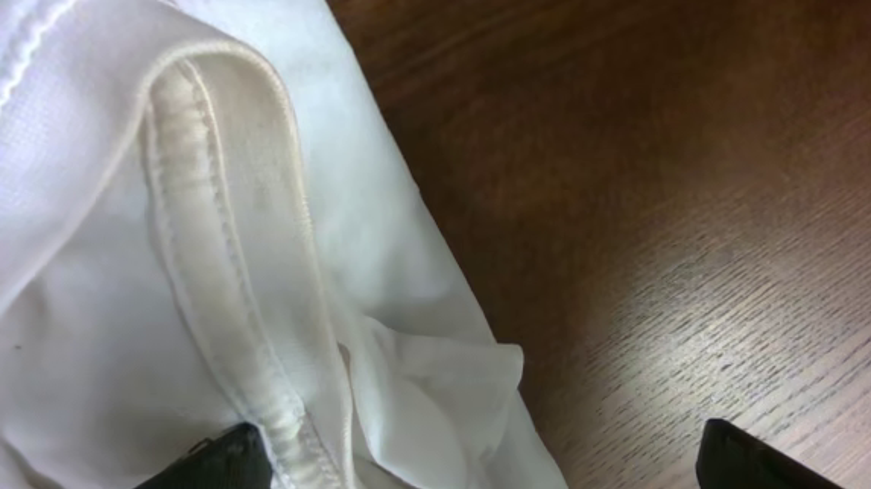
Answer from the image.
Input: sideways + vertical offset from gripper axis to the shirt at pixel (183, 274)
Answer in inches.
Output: left 2.6 in, up 1.0 in
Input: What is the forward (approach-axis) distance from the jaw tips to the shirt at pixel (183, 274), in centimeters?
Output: 2.7 cm
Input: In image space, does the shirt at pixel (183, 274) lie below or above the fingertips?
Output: above
